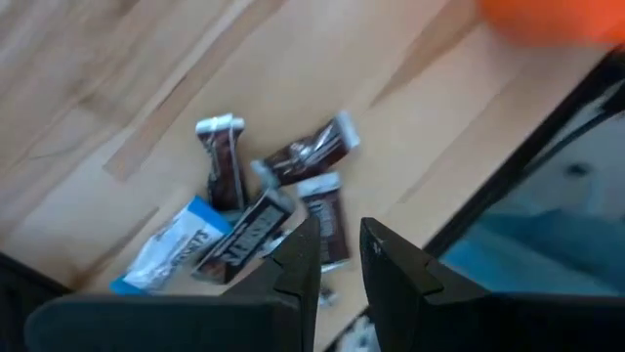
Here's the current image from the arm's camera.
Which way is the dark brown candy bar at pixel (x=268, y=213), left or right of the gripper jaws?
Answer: Left
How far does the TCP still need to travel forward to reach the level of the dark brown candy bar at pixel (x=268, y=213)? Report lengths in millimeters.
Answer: 105mm
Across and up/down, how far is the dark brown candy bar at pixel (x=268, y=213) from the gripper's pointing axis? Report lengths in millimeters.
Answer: Left 43mm, down 44mm
